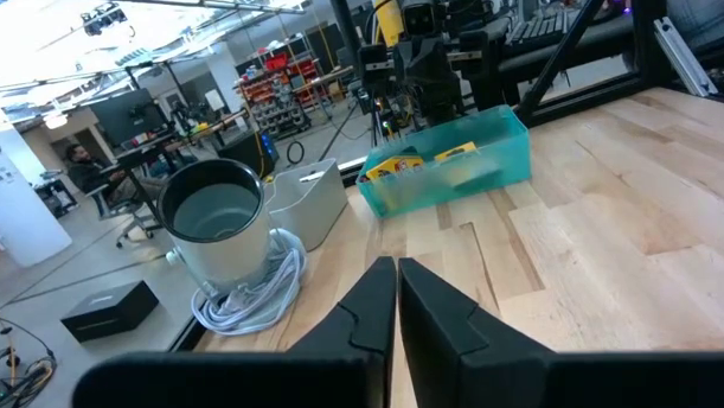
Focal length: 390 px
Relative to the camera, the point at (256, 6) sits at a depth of 4104 mm.
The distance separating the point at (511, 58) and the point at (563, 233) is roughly 824 mm.
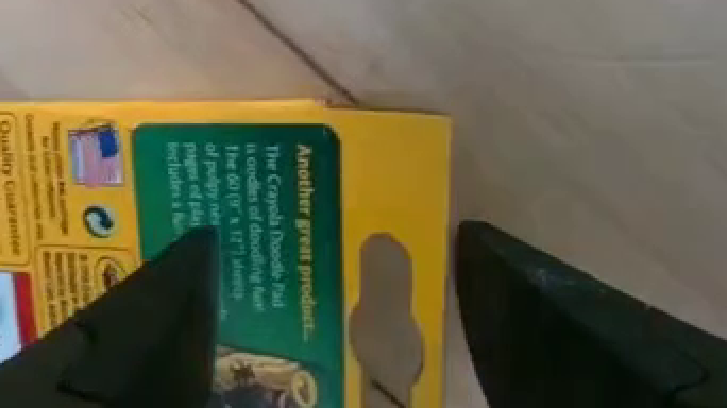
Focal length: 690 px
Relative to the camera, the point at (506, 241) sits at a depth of 103 mm.
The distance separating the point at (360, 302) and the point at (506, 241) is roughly 23 mm.
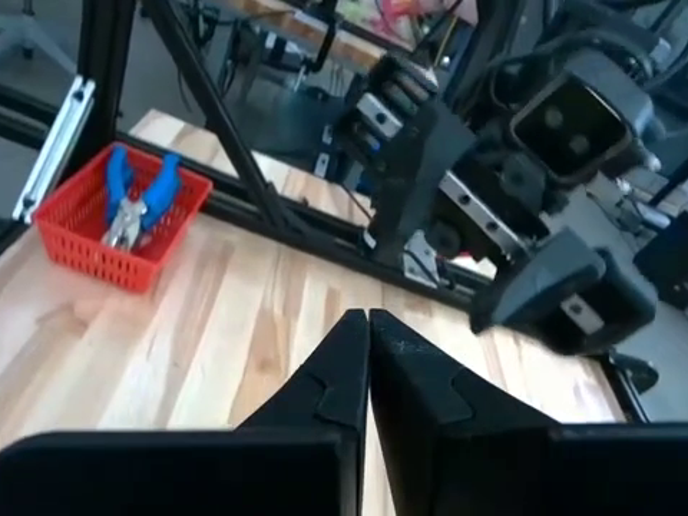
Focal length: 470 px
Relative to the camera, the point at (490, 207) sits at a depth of 244 mm.
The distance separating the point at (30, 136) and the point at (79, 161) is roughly 79 mm.
